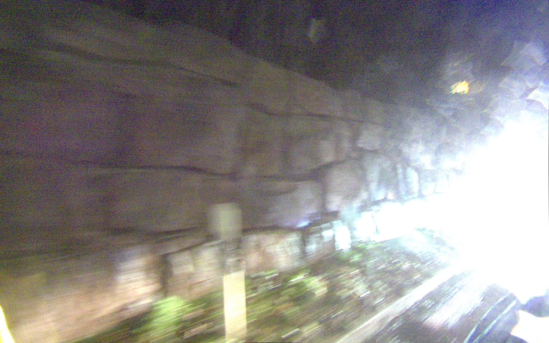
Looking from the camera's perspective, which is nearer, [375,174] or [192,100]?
[192,100]

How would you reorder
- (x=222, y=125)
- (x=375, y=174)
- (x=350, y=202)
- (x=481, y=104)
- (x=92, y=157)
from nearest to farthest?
(x=92, y=157), (x=222, y=125), (x=350, y=202), (x=375, y=174), (x=481, y=104)

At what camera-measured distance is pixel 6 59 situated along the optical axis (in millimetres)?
1827

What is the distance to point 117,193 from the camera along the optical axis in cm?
219

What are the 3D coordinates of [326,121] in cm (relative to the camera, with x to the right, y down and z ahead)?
(76, -62, 391)

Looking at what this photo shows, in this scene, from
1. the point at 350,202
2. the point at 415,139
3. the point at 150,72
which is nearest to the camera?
the point at 150,72

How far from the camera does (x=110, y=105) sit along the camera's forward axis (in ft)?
7.23

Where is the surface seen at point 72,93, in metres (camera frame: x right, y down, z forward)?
(-1.42, -0.52, 2.03)

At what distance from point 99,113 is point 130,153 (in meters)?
0.37

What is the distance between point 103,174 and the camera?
217 cm

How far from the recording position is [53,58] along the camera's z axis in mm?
1974

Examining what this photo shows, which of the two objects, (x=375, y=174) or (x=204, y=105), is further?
(x=375, y=174)

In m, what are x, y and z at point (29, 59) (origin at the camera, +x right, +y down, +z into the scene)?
(-1.61, -0.70, 1.90)

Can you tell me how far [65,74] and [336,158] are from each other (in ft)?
10.6

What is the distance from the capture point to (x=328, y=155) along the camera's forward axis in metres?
3.96

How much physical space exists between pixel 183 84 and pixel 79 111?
85 cm

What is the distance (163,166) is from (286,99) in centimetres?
165

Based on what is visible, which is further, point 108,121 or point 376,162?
point 376,162

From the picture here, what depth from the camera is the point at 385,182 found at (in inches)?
193

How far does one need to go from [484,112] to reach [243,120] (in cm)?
3101

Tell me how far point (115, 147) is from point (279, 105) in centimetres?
183

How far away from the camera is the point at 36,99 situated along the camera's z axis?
191cm

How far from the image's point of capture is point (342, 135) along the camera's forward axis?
4.15 meters
